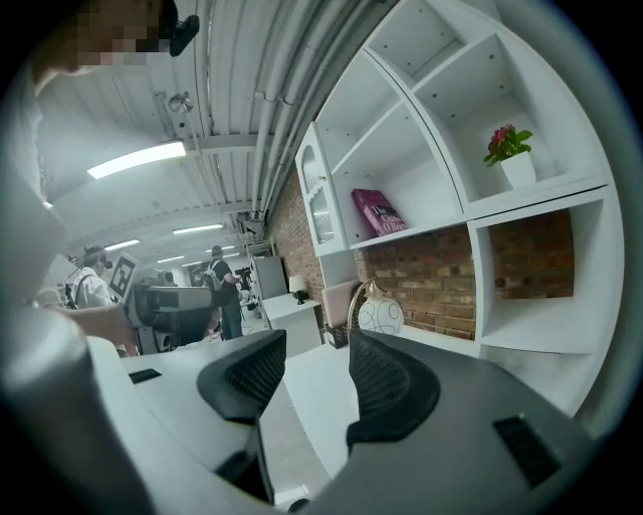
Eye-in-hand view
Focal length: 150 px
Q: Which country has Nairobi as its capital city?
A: Kenya
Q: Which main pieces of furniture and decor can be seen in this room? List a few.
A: Shelves, desks, office chairs, potted flower, table lamp
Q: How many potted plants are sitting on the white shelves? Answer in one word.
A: One
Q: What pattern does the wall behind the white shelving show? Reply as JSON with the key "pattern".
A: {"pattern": "brick"}
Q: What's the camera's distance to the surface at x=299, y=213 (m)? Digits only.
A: 1.77
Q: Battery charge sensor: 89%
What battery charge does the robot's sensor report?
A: 89%
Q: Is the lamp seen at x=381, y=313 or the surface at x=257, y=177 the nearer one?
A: lamp seen at x=381, y=313
